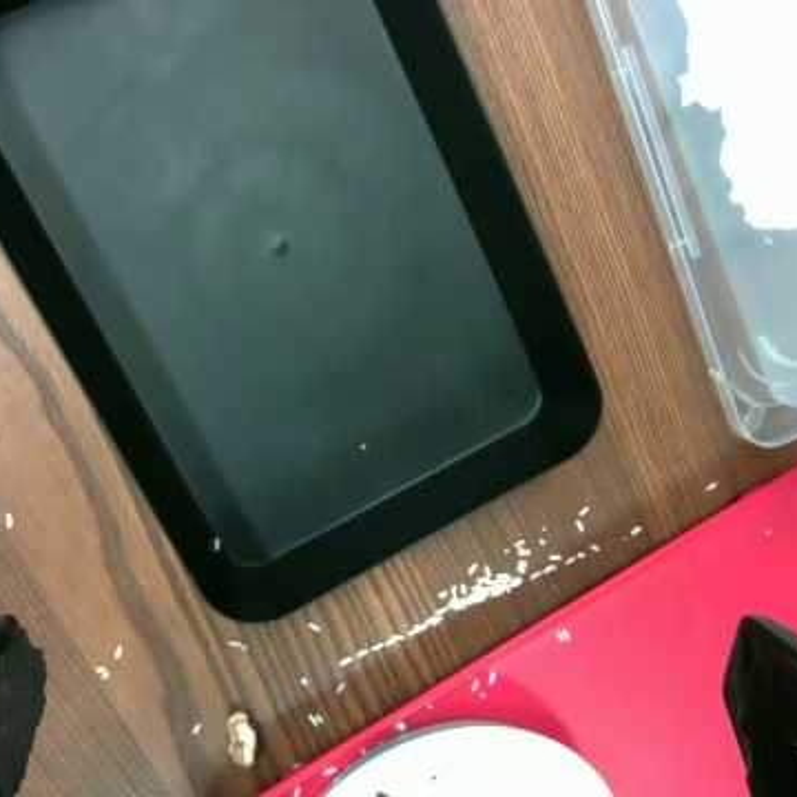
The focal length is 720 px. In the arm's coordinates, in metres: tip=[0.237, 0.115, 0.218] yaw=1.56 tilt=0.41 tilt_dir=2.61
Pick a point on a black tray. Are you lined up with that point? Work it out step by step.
Black tray: pixel (229, 153)
Where the gripper would land: (272, 421)
Error right in the picture ≈ -0.017 m
Error up in the picture ≈ 0.115 m
Picture right, in the arm's axes = (cos(yaw), sin(yaw)) = (cos(1.56), sin(1.56)) = (0.011, 1.000)
Picture up, in the arm's axes = (-sin(yaw), cos(yaw)) = (-1.000, 0.011)
Move = error right × picture right + error up × picture up = -0.017 × (0.011, 1.000) + 0.115 × (-1.000, 0.011) = (-0.115, -0.016) m
Target = tip + move = (0.237, 0.115) + (-0.115, -0.016) = (0.122, 0.099) m
Length of the move = √((-0.115)² + (-0.016)²) = 0.116 m
Lined up (within 0.02 m)? 0.116 ≥ 0.02, so no
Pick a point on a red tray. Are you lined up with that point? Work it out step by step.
Red tray: pixel (607, 676)
Where the gripper would land: (272, 421)
Error right in the picture ≈ 0.172 m
Error up in the picture ≈ -0.137 m
Picture right, in the arm's axes = (cos(yaw), sin(yaw)) = (cos(1.56), sin(1.56)) = (0.011, 1.000)
Picture up, in the arm's axes = (-sin(yaw), cos(yaw)) = (-1.000, 0.011)
Move = error right × picture right + error up × picture up = 0.172 × (0.011, 1.000) + (-0.137) × (-1.000, 0.011) = (0.139, 0.170) m
Target = tip + move = (0.237, 0.115) + (0.139, 0.170) = (0.376, 0.285) m
Length of the move = √(0.139² + 0.170²) = 0.220 m
Lined up (within 0.02 m)? 0.220 ≥ 0.02, so no
